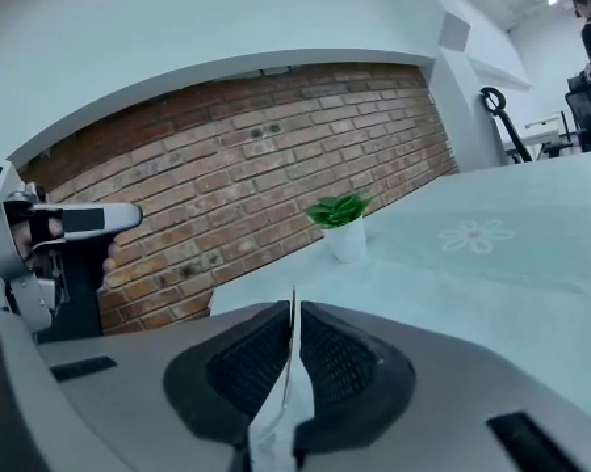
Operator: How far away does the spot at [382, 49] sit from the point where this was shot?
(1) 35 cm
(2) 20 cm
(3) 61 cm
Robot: 3
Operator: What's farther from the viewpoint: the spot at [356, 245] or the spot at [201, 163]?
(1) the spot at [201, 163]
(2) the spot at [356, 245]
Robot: 1
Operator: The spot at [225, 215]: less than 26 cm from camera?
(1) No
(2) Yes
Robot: 1
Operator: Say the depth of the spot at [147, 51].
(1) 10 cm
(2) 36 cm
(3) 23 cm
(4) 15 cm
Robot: 2
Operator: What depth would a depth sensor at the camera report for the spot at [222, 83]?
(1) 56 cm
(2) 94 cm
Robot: 1
